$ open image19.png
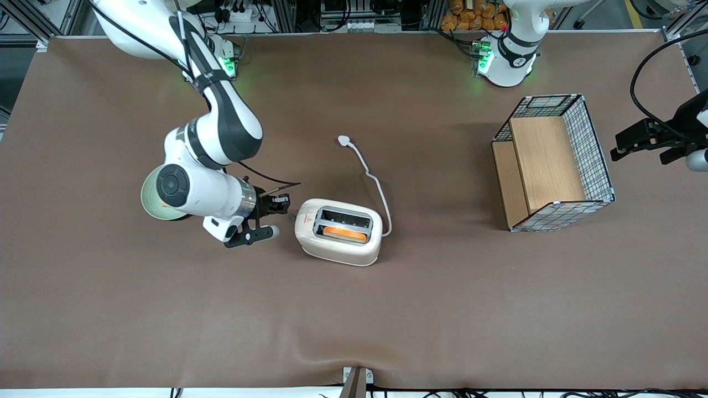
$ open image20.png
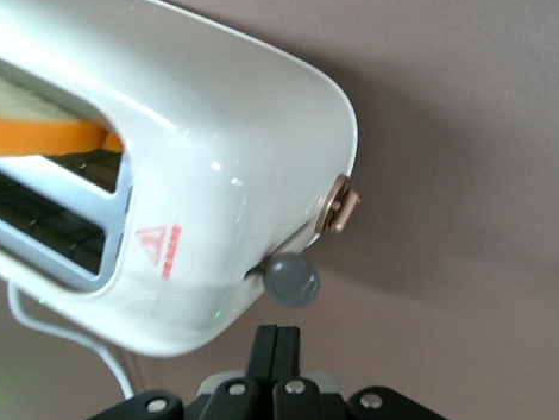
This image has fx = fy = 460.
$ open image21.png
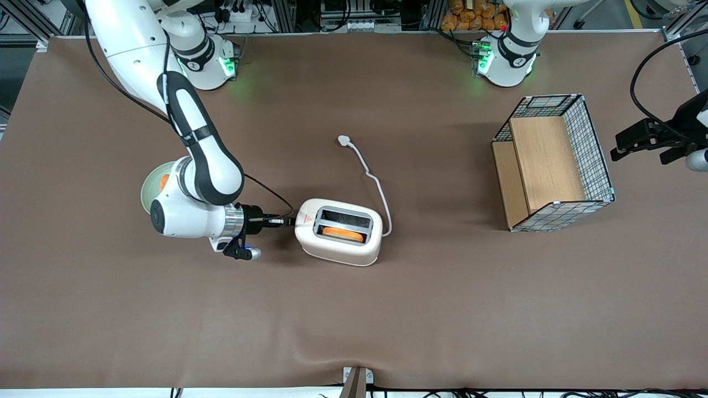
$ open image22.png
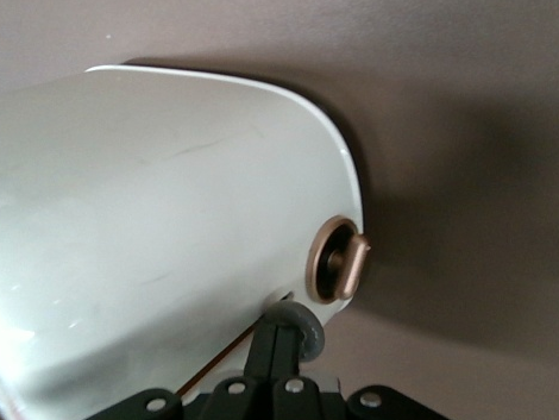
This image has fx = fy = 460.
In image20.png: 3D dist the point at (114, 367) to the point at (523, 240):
375 mm
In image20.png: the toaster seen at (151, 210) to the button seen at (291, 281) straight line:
61 mm
